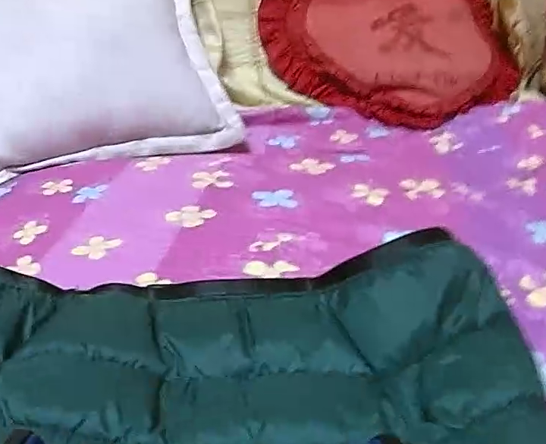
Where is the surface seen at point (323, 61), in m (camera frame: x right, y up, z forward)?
(0.087, 0.261, 0.723)

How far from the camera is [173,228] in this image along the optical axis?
40.0 centimetres

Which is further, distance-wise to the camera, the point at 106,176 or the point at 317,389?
the point at 106,176

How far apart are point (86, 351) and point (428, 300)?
141 millimetres

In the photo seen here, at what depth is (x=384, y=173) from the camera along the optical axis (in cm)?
48.0

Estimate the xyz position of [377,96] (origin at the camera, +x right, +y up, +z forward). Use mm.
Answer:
(166, 200, 704)

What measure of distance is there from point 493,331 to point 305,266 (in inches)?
7.44

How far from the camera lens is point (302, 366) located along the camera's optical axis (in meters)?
0.17

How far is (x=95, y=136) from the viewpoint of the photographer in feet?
1.81

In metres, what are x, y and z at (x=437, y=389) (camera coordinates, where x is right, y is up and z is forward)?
(0.062, -0.058, 0.155)

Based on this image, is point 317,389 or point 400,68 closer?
point 317,389

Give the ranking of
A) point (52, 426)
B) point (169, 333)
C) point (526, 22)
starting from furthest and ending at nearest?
point (526, 22), point (169, 333), point (52, 426)

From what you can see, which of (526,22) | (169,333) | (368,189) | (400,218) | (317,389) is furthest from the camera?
(526,22)

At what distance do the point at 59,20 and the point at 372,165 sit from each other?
463mm

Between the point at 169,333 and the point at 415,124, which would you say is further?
the point at 415,124

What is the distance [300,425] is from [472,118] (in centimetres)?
64.3

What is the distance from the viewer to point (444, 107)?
26.98 inches

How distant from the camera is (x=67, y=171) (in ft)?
1.72

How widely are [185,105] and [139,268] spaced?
296mm

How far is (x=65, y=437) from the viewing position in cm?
12.8

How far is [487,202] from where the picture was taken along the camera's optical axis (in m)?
0.43

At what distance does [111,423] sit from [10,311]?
0.09m

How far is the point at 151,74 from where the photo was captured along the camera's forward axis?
1.877ft
